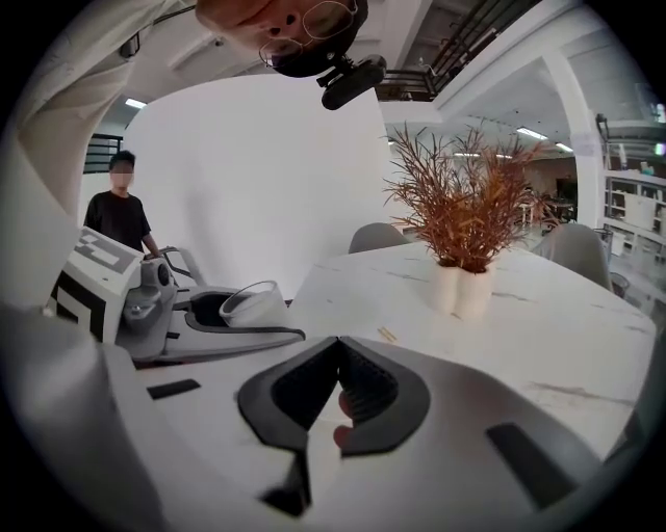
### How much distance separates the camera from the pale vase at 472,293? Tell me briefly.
That's 6.9in.

